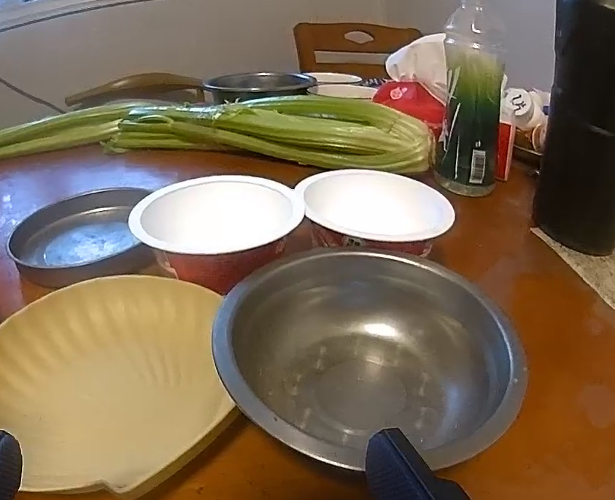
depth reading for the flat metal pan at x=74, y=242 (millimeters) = 341
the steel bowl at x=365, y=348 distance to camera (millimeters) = 247
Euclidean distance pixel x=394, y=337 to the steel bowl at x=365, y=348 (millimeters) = 18
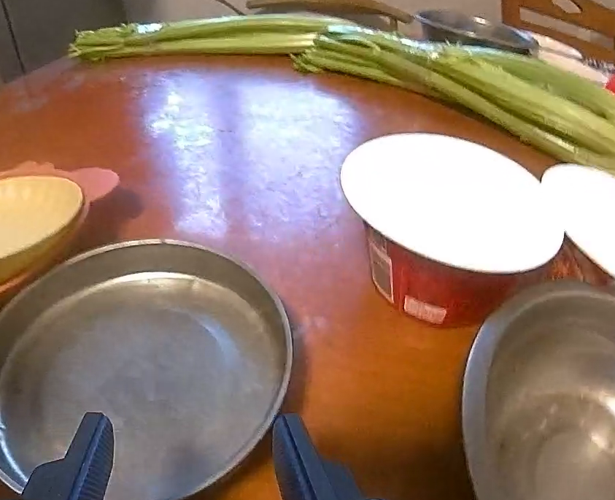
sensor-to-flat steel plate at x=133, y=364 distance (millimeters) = 178
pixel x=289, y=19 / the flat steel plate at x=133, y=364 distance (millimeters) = 496
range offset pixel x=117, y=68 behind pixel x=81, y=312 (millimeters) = 339
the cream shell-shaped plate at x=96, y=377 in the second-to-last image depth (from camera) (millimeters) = 208
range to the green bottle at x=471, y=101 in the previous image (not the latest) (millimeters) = 410
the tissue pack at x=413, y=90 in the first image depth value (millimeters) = 524
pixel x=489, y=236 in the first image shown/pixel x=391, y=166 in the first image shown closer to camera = pixel x=489, y=236 in the first image shown
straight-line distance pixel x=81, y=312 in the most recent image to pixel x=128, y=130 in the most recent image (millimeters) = 233
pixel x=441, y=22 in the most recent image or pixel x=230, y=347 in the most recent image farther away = pixel x=441, y=22 in the most recent image
